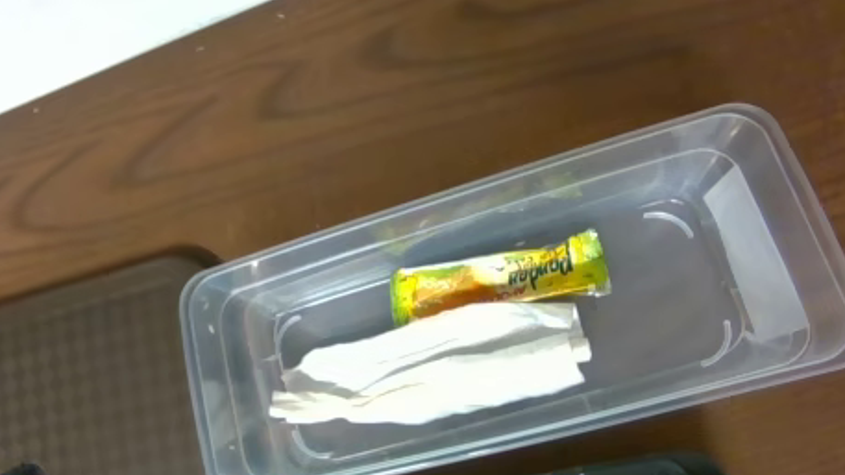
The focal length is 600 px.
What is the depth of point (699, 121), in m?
0.29
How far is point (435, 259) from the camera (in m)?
0.40
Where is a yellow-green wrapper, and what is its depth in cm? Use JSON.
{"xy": [561, 268], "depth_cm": 36.4}
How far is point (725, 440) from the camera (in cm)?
34.5
